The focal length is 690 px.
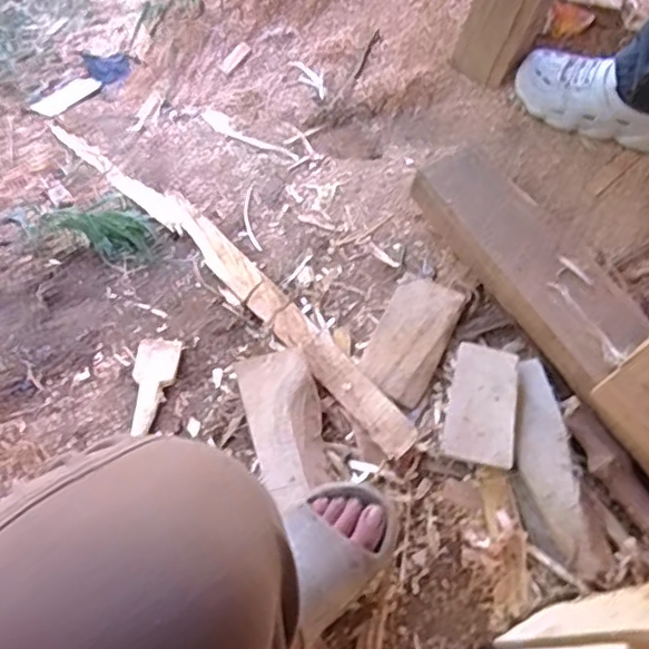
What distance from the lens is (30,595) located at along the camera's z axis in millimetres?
268

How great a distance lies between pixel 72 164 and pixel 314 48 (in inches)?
20.07

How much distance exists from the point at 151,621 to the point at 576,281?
749 mm

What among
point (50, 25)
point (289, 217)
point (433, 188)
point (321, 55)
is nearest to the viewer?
point (433, 188)

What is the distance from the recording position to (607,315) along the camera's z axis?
2.843 ft

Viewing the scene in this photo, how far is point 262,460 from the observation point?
2.679ft

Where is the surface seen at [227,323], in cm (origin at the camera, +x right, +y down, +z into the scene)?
(-13.1, -0.2, 93.4)

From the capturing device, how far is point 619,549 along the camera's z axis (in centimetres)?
81.9

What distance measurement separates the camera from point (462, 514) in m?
0.822

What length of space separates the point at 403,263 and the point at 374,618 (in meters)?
0.469

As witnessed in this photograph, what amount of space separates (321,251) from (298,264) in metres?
0.040

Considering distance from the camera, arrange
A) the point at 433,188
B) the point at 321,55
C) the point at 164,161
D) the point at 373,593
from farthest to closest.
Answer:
the point at 321,55 → the point at 164,161 → the point at 433,188 → the point at 373,593

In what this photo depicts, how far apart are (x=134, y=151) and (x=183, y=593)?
1.054m

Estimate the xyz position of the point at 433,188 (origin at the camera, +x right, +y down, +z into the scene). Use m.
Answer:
(0.150, -0.186, 0.932)

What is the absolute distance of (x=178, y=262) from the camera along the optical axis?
1.012 m

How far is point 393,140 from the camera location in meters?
1.165

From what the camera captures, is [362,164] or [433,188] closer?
[433,188]

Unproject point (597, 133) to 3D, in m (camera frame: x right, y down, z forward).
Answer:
(0.435, -0.306, 1.079)

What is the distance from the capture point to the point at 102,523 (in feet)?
0.920

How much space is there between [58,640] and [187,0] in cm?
139.7

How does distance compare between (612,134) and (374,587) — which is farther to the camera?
(612,134)

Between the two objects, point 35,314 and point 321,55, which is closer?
point 35,314

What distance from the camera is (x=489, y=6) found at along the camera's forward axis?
1.072 m
